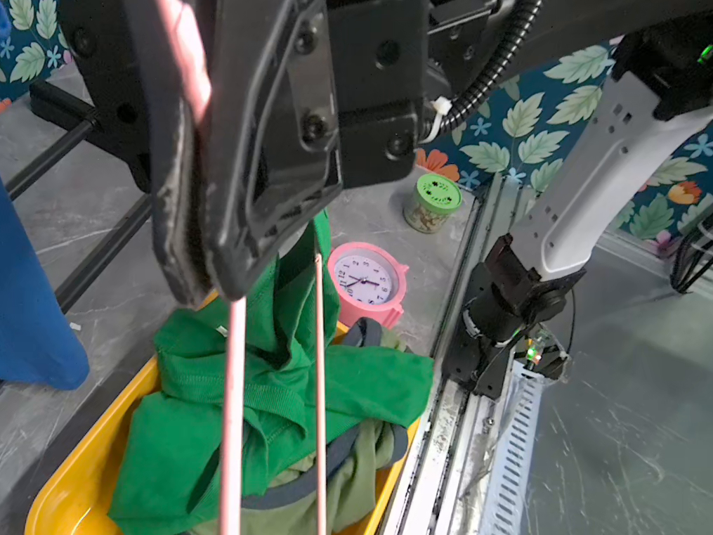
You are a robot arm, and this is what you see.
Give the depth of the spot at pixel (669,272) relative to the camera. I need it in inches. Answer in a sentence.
Relative to the camera, the spot at pixel (669,272) sits at a depth of 36.0 inches.
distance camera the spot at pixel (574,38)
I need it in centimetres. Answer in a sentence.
Along the camera's viewing axis, the spot at pixel (574,38) is 29.6 centimetres out.
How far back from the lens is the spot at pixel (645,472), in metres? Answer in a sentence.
From where the picture was taken, the spot at pixel (645,472) is about 0.646 metres away.
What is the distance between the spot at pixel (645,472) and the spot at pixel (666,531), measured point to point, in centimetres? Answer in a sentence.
The straight-line distance between the spot at pixel (645,472) and the spot at pixel (666,531) is 6.3 centimetres.
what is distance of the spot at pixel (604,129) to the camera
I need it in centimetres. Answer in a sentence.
The spot at pixel (604,129) has a depth from the camera of 46.5 centimetres.
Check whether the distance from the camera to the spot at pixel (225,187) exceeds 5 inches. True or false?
False
